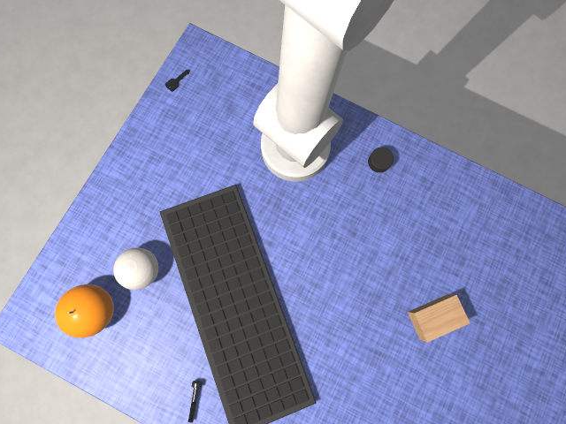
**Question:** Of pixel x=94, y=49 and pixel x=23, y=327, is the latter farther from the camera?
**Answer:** No.

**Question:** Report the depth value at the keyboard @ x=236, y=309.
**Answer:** 60 cm.

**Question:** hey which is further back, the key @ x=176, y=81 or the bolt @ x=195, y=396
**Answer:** The key.

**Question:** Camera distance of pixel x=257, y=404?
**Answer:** 57 cm.

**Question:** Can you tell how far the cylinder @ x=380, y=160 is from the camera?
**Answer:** 63 cm.

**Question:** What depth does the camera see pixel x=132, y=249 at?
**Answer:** 58 cm.

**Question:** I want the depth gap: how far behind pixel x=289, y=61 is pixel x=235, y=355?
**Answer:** 20 cm.

